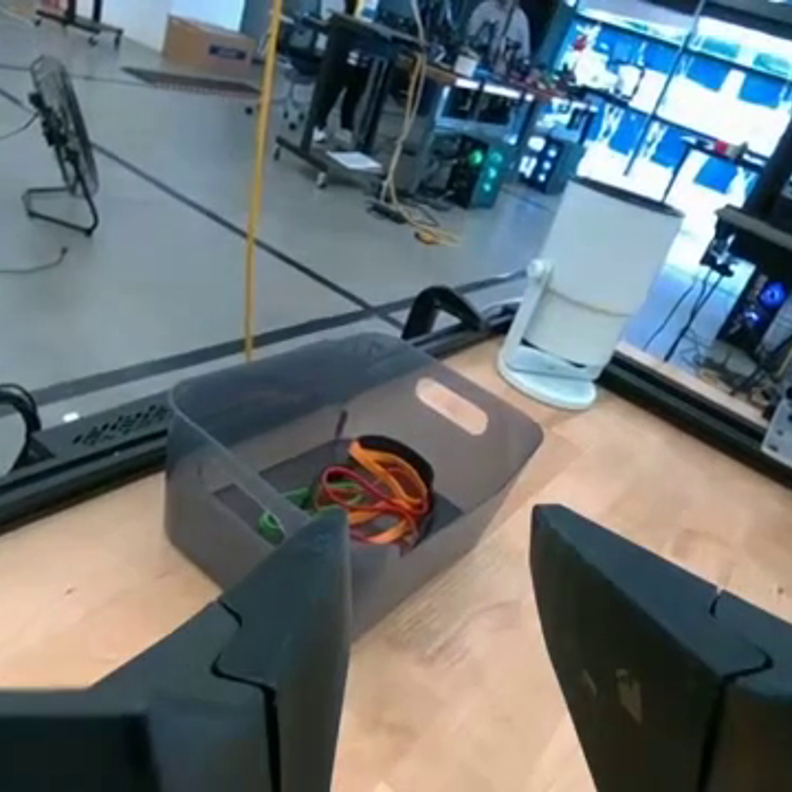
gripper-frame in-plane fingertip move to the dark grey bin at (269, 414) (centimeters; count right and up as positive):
[-7.2, -9.7]
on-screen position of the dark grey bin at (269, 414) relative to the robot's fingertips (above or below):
above
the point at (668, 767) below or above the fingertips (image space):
below
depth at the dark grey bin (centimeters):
42.8
